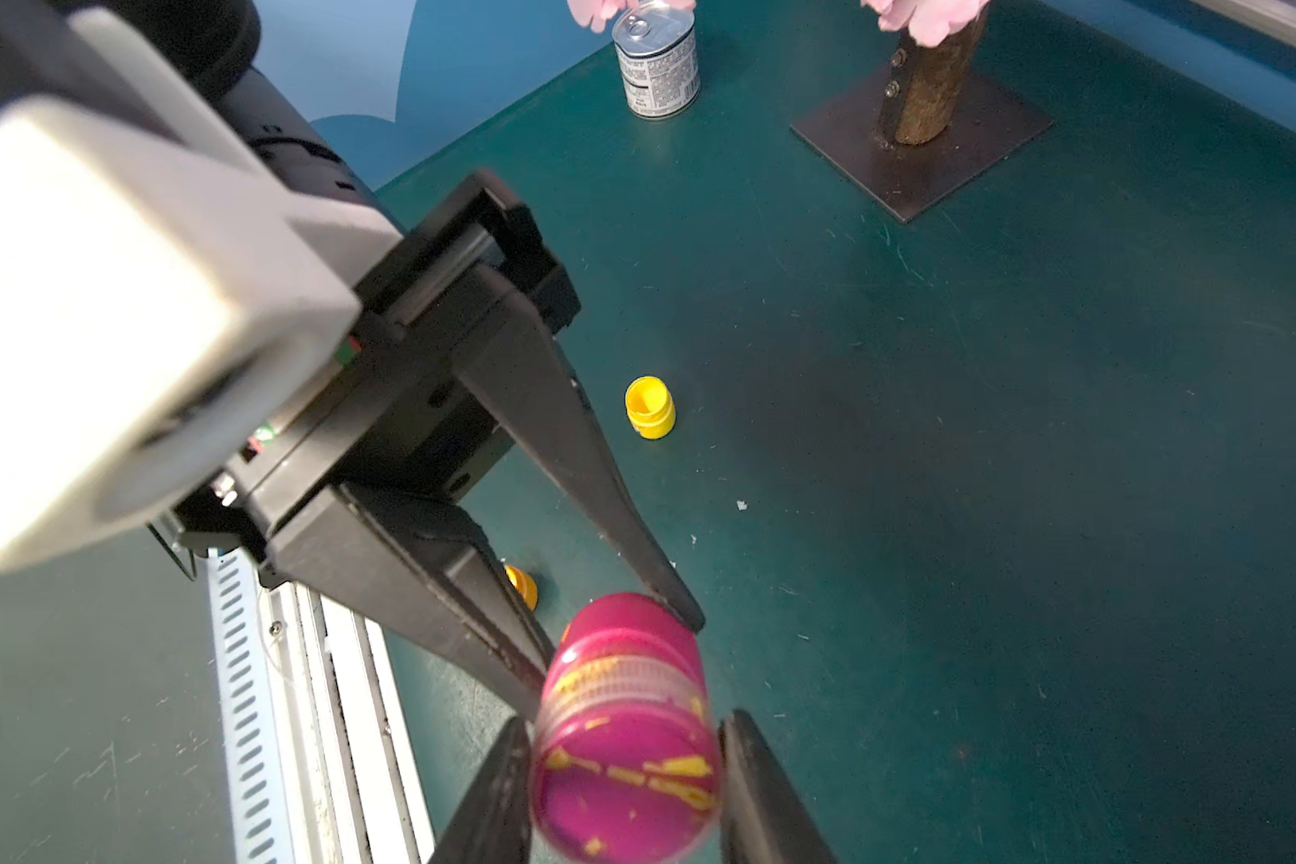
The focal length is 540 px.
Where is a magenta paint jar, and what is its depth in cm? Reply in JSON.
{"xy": [628, 751], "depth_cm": 8.2}
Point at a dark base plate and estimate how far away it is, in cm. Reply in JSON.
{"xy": [910, 177], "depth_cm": 43.0}
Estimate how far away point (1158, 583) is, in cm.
29.4
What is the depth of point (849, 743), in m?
0.298
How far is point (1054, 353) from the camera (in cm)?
35.4
